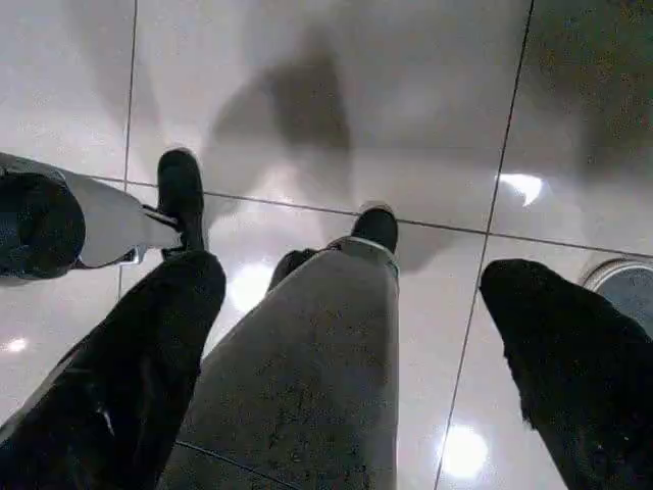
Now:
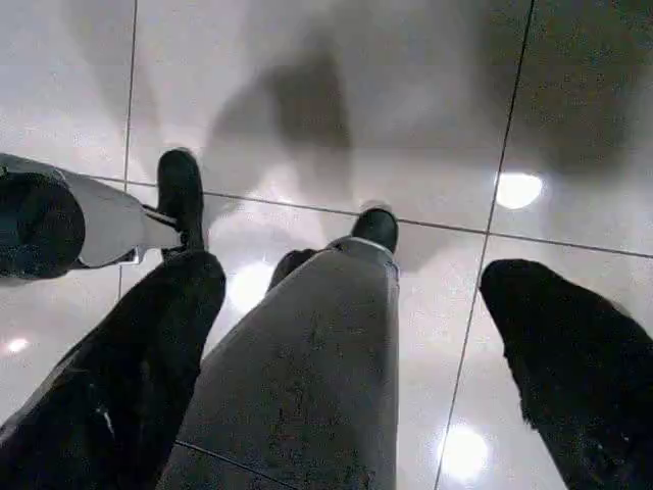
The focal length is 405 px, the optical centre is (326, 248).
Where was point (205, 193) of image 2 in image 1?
[205, 193]
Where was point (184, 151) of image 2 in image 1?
[184, 151]
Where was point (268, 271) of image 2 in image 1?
[268, 271]
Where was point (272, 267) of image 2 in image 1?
[273, 268]
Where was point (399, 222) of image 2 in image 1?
[399, 222]
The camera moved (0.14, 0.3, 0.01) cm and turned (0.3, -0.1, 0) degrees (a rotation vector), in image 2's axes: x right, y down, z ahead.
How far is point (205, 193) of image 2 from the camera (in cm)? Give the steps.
Same point in image 1: (205, 193)
Lens distortion: small
With the camera's turn undone = (205, 193) rotated by (-0.3, 0.1, 0) degrees = (206, 195)
Parallax in y = 195 - 193 = 2 px, too small to triangulate
Estimated depth ~ 47.8 cm
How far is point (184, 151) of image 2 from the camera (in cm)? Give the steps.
Same point in image 1: (184, 151)
Lens distortion: small
With the camera's turn undone = (184, 151) rotated by (-0.3, 0.1, 0) degrees = (185, 153)
Parallax in y = 153 - 151 = 2 px, too small to triangulate
Estimated depth ~ 47.1 cm
